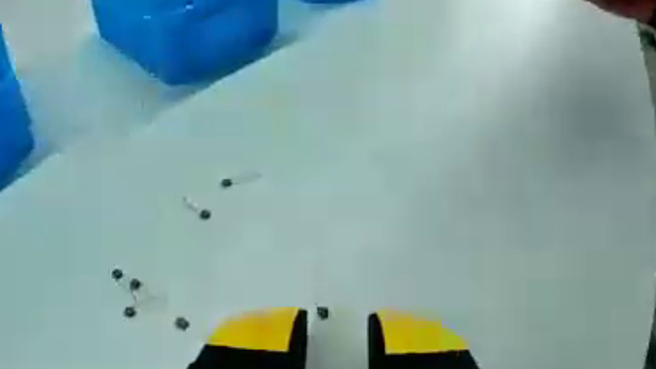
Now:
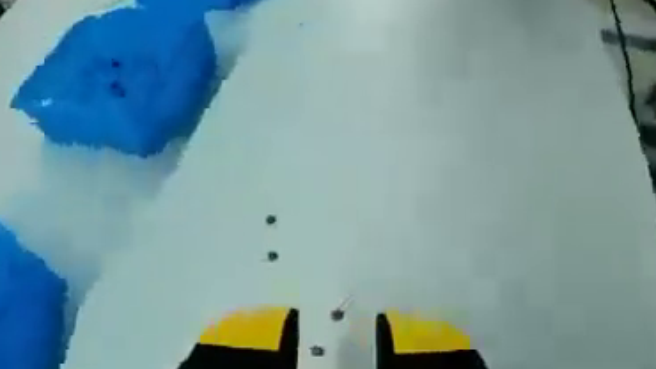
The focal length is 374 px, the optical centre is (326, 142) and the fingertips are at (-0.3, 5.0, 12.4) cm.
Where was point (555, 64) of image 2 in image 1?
[599, 177]
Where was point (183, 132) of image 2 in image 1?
[209, 78]
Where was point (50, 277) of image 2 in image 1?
[26, 134]
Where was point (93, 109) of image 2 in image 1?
[140, 18]
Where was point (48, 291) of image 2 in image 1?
[17, 142]
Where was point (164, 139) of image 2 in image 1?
[189, 76]
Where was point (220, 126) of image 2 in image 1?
[244, 87]
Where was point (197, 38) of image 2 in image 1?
[265, 4]
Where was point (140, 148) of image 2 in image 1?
[164, 72]
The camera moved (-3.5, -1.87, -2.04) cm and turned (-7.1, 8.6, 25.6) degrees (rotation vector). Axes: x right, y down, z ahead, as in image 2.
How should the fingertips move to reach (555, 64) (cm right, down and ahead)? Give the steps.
In image 1: (599, 177)
Lens distortion: too large to triangulate
Depth by eye: about 23.9 cm
Right of the camera: about 17.3 cm
Down from the camera: about -5.9 cm
Offset = (right, down, depth) - fingertips = (17.3, -5.9, 23.9) - (-0.3, 5.0, 12.4) = (17.6, -10.9, 11.5) cm
Is that point where the fingertips would close? no
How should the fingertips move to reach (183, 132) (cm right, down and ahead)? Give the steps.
In image 1: (209, 78)
Lens distortion: small
Without the rotation = (209, 78) rotated by (7.1, -8.6, -25.6) degrees = (114, 100)
Disparity in x = 114 - 183 = -69 px
Pixels from centre = 114 - 326 = -212 px
Depth = (focal length * move right - pixels from centre * move ahead) / disparity = (374 * (-3.5) - (-212) * (-2.04)) / (-69) = (-1309 - 432.48) / (-69) = -1741.48 / (-69) = 25.2 cm
Right of the camera: about -10.2 cm
Down from the camera: about -0.7 cm
Offset = (right, down, depth) - fingertips = (-10.2, -0.7, 25.2) - (-0.3, 5.0, 12.4) = (-9.9, -5.7, 12.8) cm
Is that point where the fingertips would close? no
